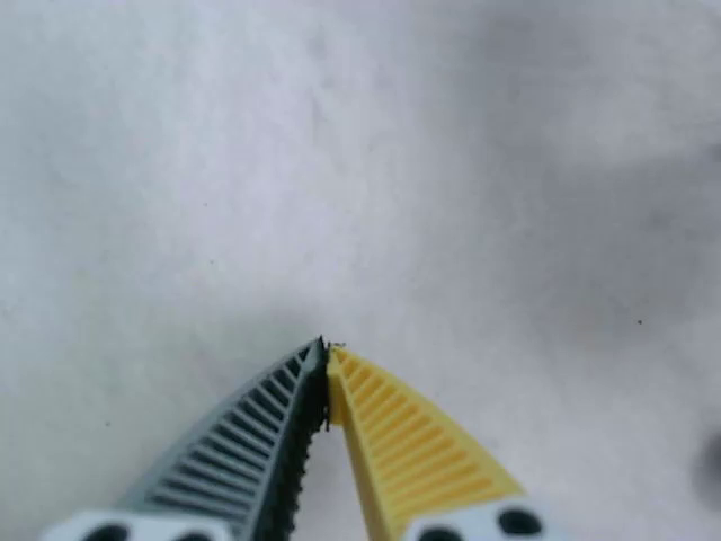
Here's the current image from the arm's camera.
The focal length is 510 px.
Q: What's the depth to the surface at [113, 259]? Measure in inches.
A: 6.3 in
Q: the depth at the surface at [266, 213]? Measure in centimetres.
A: 15.7 cm
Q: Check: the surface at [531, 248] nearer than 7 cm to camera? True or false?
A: false
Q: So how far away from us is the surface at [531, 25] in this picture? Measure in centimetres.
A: 16.0 cm
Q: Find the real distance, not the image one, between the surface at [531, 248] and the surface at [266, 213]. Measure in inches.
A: 3.2 in
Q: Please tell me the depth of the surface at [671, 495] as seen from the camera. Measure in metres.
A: 0.133 m
